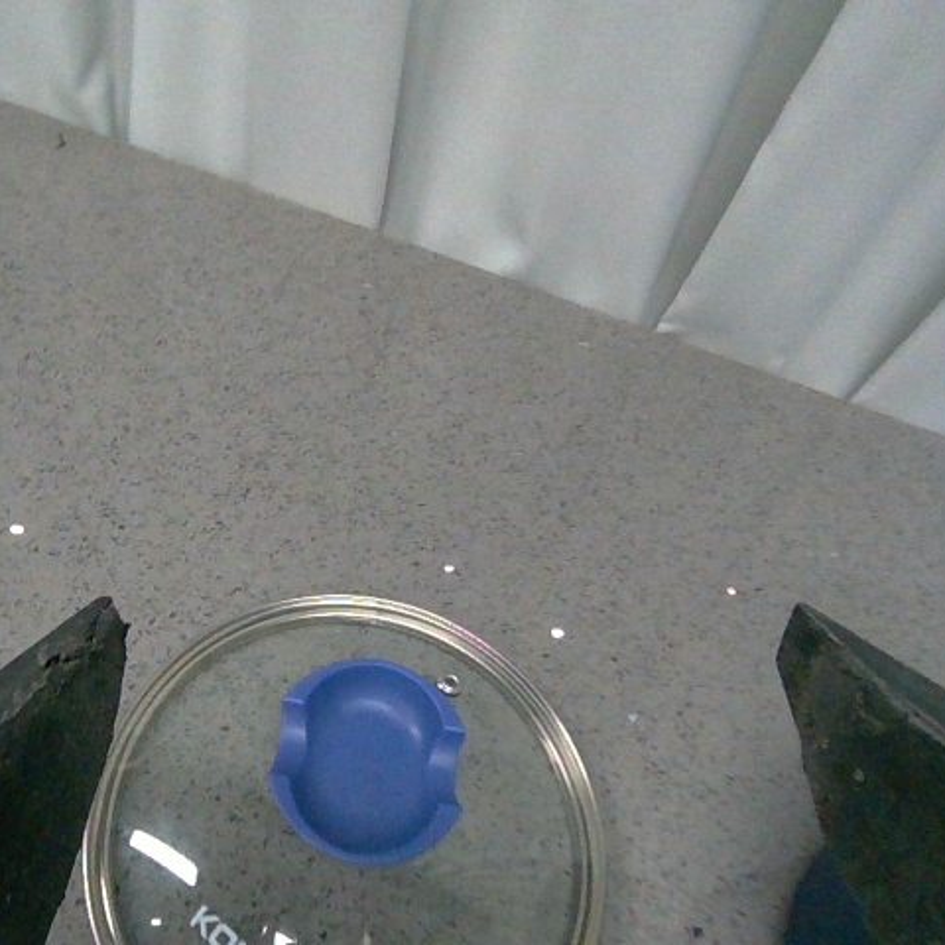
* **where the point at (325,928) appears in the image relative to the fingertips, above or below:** below
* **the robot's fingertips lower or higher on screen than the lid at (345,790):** higher
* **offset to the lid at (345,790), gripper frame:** left by 0.7in; down by 4.6in; forward by 2.7in
